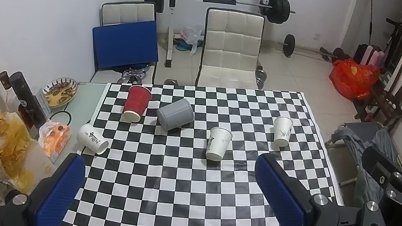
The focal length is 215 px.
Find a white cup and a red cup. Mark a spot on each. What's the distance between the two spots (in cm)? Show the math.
White cup: at (92, 138), depth ≈ 59.2 cm
Red cup: at (136, 103), depth ≈ 69.5 cm
Offset across the image ≈ 15.4 cm
Depth offset = 69.5 − 59.2 = 10.3 cm
Total distance = √(offset across the image² + depth offset²) = √(15.4² + 10.3²) = 18.5 cm
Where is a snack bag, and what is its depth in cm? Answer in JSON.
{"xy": [6, 152], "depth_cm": 36.2}
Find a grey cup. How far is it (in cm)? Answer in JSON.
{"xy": [175, 113], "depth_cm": 65.3}
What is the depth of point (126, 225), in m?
0.457
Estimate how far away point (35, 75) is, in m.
0.744
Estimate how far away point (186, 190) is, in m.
0.536
